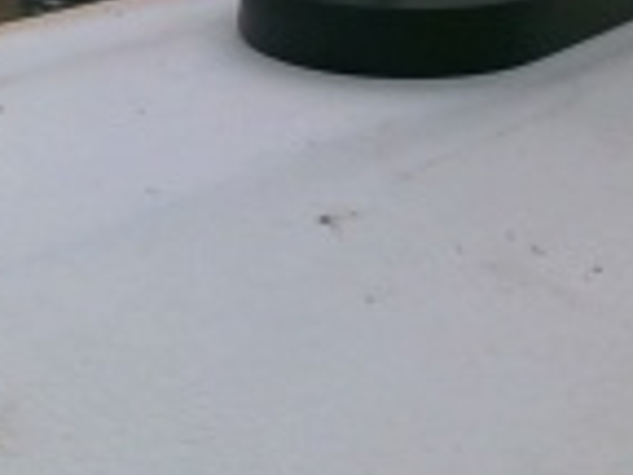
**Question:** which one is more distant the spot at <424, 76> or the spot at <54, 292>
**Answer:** spot at <424, 76>

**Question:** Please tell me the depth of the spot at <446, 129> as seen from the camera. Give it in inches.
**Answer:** 14.0

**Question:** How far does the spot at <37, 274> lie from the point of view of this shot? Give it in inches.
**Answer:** 10.1

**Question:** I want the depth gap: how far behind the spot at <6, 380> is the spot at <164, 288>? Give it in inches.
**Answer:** 1.4

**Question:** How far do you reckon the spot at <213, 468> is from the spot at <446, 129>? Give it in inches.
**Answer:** 7.6

